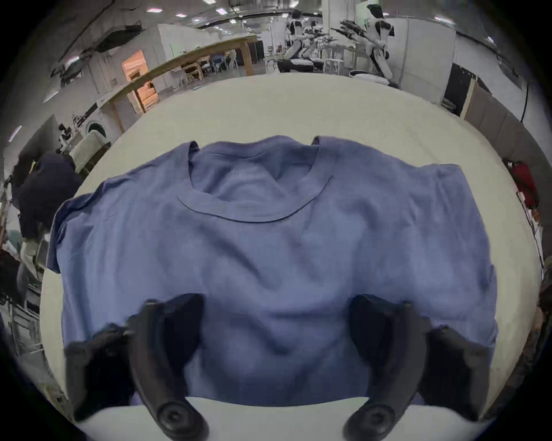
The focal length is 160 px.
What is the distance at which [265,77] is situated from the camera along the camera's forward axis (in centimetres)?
51.2

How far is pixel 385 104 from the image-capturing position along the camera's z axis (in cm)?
30.1

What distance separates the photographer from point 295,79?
453mm

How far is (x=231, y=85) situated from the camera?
1.554ft

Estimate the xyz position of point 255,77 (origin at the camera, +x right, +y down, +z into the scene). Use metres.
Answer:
(-0.092, -0.630, 0.531)

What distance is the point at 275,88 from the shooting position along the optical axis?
1.193 feet

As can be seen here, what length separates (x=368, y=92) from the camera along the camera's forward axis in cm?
37.1

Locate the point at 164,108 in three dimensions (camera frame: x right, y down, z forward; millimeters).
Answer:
(-446, -449, 449)

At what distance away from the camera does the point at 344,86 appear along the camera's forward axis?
0.393 m

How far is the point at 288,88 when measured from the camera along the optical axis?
1.180ft

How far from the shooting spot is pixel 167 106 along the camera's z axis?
0.466m
